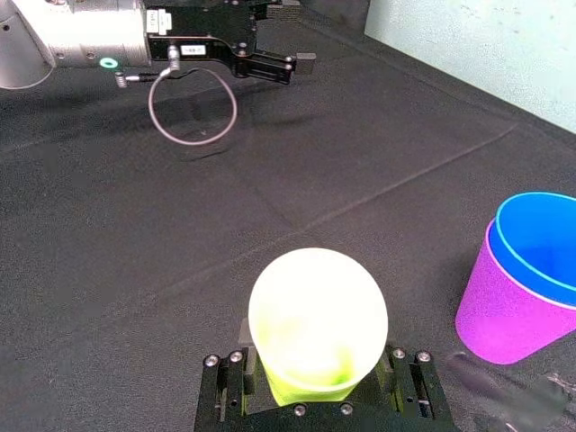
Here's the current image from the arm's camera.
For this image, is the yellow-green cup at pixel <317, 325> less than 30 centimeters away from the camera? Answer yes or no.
Yes
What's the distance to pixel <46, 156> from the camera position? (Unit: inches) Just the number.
14.6
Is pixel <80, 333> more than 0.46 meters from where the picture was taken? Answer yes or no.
No
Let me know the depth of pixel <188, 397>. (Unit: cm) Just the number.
20.5
